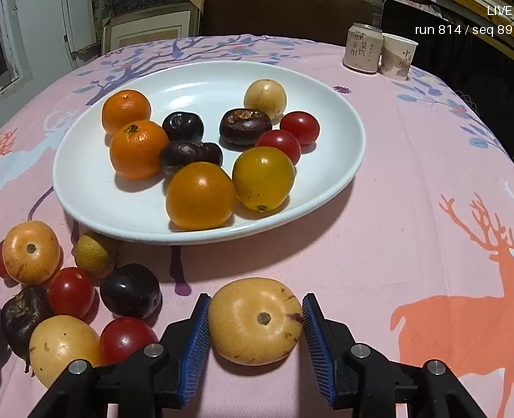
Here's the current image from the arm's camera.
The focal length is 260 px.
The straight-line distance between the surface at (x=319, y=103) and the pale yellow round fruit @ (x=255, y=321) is 0.216 metres.
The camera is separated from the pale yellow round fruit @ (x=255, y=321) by 0.097 metres.
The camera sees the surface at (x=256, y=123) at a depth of 0.198 metres.
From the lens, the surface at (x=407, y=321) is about 0.121 metres away.
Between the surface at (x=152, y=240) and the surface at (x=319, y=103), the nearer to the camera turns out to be the surface at (x=152, y=240).
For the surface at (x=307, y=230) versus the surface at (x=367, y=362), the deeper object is the surface at (x=307, y=230).
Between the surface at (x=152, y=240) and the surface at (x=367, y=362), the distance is 0.102 metres.
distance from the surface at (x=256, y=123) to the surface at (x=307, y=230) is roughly 0.093 metres
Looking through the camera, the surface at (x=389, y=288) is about 0.136 metres away.
